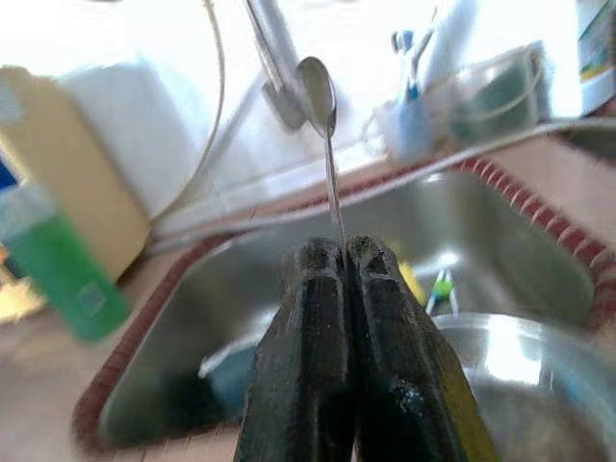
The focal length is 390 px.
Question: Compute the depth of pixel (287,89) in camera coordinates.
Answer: About 0.513m.

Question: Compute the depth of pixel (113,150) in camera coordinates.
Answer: About 0.588m.

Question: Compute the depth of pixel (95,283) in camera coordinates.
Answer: About 0.408m.

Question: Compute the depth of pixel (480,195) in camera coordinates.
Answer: About 0.435m.

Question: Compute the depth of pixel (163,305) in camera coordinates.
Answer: About 0.457m.

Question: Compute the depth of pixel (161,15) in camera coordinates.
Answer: About 0.510m.

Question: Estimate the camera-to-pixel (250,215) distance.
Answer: About 0.581m.

